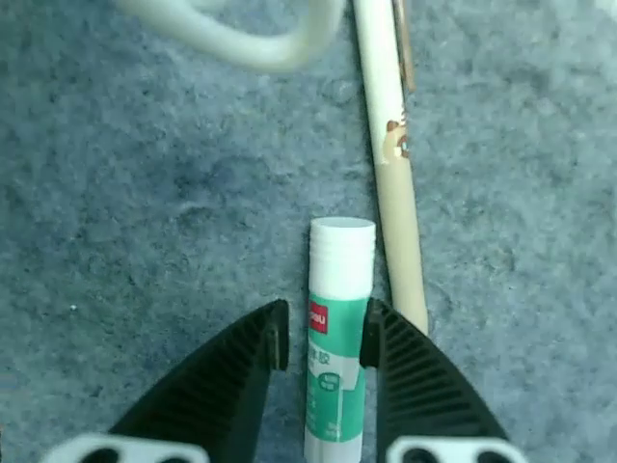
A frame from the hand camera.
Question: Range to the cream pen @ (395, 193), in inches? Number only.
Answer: 5.2

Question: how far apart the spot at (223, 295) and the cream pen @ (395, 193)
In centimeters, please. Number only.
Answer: 6.8

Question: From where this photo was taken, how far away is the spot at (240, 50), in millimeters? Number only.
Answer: 134

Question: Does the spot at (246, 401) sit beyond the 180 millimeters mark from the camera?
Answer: No.

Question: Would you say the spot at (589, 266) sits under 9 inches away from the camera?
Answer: Yes.

